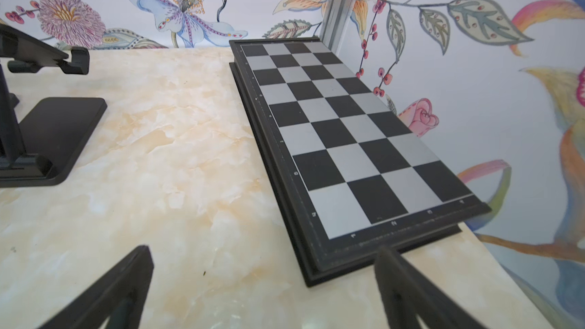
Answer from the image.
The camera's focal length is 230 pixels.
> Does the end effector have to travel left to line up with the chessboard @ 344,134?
no
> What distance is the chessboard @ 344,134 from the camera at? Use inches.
9.3
